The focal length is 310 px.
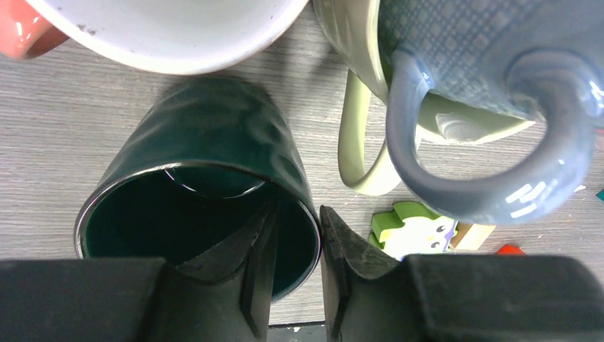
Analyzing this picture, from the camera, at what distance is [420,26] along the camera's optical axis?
0.080 m

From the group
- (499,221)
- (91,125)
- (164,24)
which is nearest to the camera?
(499,221)

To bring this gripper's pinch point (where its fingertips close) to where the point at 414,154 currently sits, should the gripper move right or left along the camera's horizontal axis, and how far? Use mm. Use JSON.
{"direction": "right", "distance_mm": 28}

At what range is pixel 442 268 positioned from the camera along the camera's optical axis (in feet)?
0.111

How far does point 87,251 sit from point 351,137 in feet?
0.359

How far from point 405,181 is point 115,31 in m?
0.075

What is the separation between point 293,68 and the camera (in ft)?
0.550

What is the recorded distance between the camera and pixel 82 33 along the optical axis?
0.066 meters

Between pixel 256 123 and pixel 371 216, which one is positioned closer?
pixel 256 123

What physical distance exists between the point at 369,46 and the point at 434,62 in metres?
0.019

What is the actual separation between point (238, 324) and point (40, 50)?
0.316 feet

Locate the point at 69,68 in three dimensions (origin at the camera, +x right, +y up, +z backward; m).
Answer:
(-0.113, 0.051, -0.148)

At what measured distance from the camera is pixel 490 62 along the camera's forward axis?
0.066 m

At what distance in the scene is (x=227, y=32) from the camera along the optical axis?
7.7 cm

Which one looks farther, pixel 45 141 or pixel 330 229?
pixel 45 141

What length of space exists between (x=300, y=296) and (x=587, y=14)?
0.292 metres

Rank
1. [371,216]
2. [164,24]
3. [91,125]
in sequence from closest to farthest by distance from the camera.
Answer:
[164,24] → [91,125] → [371,216]

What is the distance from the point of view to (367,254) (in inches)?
3.34

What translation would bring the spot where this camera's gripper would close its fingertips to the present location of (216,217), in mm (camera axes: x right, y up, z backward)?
(-49, -9, -35)

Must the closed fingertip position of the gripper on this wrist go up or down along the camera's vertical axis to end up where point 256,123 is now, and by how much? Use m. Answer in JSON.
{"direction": "up", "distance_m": 0.038}

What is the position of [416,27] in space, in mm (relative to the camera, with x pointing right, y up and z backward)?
(31, 39, -82)

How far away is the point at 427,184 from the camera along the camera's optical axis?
61 millimetres

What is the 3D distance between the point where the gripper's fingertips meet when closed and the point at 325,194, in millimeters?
79

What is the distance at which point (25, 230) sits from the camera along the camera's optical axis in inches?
7.77

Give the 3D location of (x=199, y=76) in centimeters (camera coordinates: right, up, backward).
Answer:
(-5.4, 5.1, -16.2)

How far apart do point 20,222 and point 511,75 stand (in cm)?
26.3

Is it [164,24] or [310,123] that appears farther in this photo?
[310,123]
